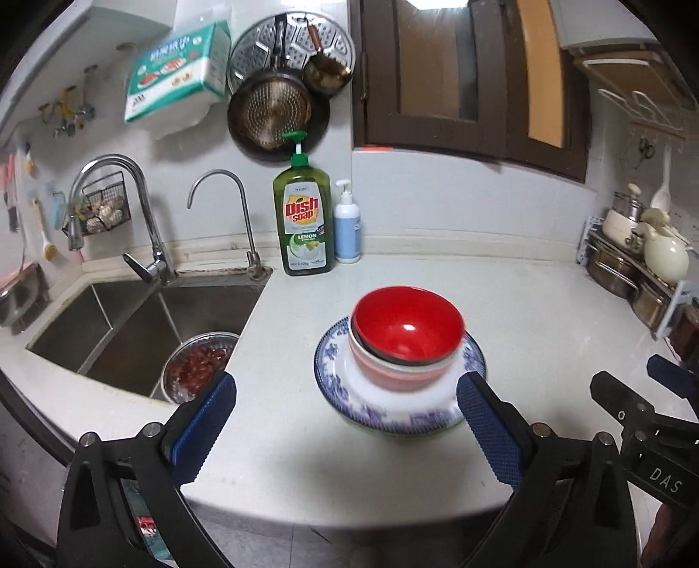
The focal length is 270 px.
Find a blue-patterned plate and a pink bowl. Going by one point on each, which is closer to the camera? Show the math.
Blue-patterned plate: pixel (328, 367), depth: about 31.5 cm
Pink bowl: pixel (387, 375), depth: about 25.3 cm
Compare the depths: 25.3 < 31.5
Closer to the camera: pink bowl
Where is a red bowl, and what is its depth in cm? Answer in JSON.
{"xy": [406, 324], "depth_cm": 32.9}
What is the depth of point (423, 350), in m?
0.316
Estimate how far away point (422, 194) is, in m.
0.569
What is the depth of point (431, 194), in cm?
56.7
